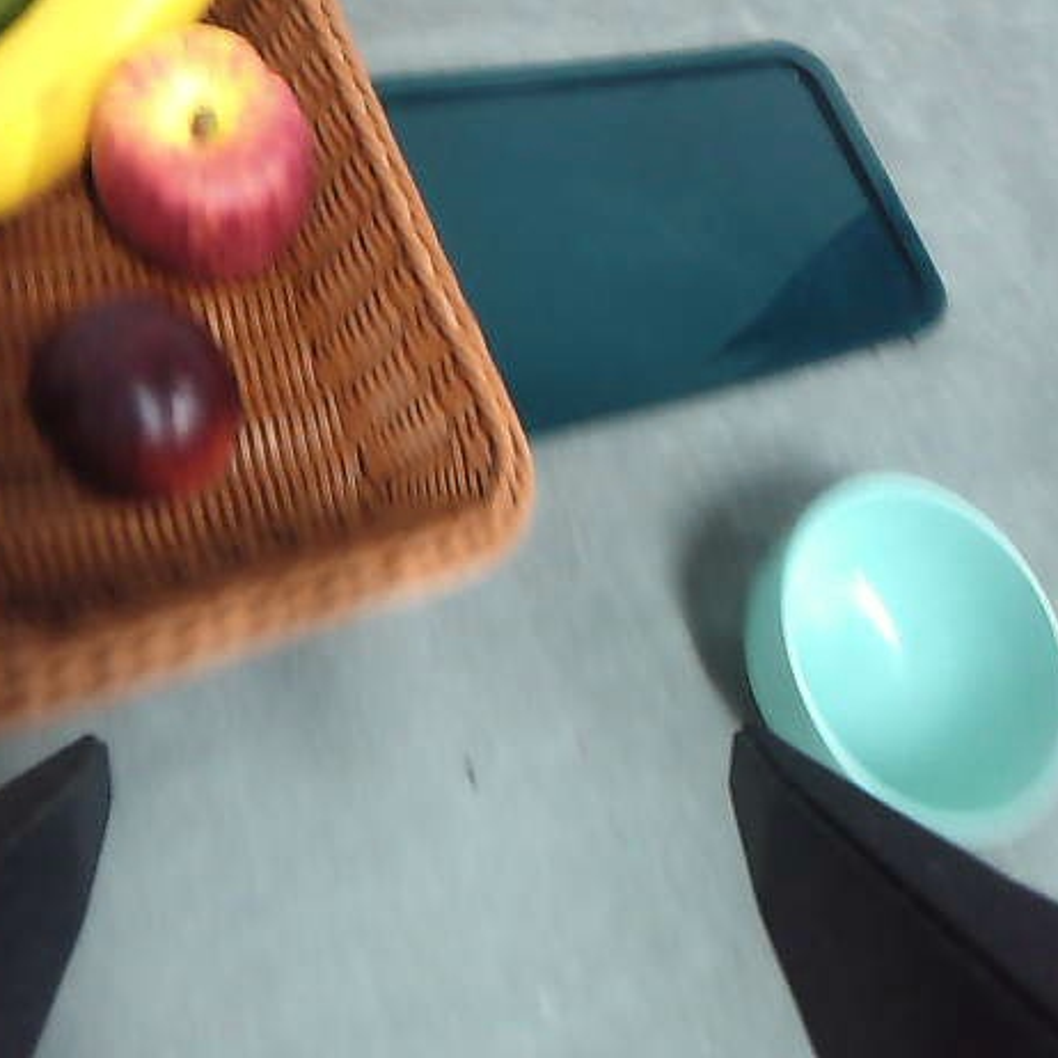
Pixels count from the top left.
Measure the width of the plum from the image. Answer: 0.054 m
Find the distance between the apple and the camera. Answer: 0.313 m
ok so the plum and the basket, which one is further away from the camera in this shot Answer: the basket
